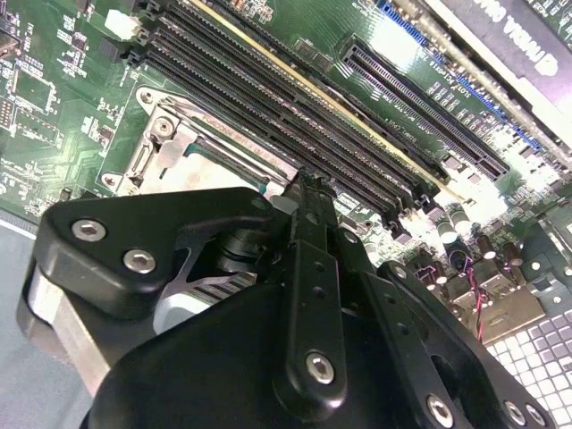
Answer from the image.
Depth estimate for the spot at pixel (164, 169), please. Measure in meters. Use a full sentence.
From where the picture was taken, the spot at pixel (164, 169) is about 0.17 m away.
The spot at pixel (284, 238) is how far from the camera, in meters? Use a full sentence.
From the lens, the spot at pixel (284, 238) is about 0.11 m away.
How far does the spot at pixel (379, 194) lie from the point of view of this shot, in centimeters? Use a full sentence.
Relative to the camera, the spot at pixel (379, 194) sits at a depth of 18 cm.
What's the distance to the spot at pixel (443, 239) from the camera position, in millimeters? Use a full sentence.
Relative to the camera, the spot at pixel (443, 239) sits at a depth of 184 mm.
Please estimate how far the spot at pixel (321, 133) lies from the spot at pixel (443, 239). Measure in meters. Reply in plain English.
Straight-line distance, the spot at pixel (321, 133) to the spot at pixel (443, 239): 0.09 m.
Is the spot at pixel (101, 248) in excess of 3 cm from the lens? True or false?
True.
